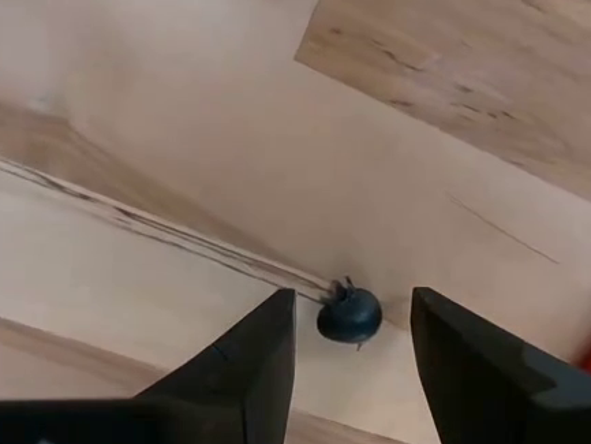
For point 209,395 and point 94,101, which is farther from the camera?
point 94,101

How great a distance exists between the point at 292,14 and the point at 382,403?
10.7 centimetres

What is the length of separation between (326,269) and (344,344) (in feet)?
0.08

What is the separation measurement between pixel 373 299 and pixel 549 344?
0.178ft

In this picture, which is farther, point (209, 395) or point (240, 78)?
point (240, 78)

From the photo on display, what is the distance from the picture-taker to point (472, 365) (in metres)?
0.07

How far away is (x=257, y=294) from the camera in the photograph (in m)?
0.12

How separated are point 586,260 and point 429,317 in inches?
2.02

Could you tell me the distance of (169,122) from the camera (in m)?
0.10

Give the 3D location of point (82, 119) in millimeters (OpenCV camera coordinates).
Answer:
(-45, -22, 97)

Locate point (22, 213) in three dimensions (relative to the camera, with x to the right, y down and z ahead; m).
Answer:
(-0.064, -0.002, 0.107)

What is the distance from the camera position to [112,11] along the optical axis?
0.289 ft

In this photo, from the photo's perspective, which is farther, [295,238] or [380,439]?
[380,439]

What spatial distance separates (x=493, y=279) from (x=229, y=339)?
0.233 ft

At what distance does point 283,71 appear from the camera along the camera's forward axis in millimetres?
92

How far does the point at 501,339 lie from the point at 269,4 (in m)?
0.07

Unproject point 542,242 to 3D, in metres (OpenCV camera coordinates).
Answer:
(0.061, 0.005, 0.106)

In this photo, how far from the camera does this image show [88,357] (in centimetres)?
12.4

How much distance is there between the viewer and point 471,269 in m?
0.11

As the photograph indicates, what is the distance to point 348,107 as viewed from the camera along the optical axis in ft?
0.31

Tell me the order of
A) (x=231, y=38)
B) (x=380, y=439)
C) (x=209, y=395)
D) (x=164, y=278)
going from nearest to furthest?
(x=209, y=395) < (x=231, y=38) < (x=164, y=278) < (x=380, y=439)

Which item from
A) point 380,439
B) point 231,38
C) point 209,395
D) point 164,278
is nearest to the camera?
point 209,395

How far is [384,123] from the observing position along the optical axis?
0.10 meters
